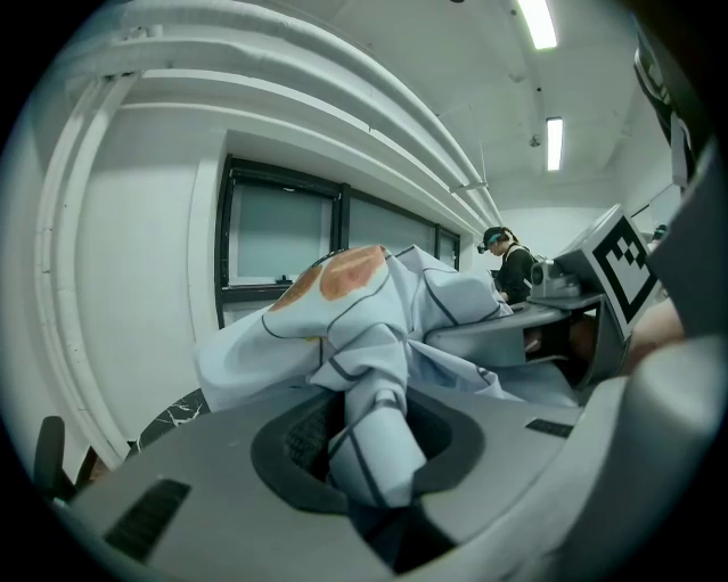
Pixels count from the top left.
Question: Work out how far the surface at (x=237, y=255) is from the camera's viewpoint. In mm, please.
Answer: I'd say 945 millimetres.

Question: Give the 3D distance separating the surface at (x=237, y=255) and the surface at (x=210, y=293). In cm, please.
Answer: 36 centimetres

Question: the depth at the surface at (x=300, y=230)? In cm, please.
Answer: Approximately 119 centimetres.

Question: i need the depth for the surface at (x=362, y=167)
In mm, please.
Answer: Roughly 1077 millimetres.

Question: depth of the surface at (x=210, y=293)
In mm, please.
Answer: It's 679 millimetres away.

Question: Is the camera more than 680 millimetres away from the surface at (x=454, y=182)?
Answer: yes

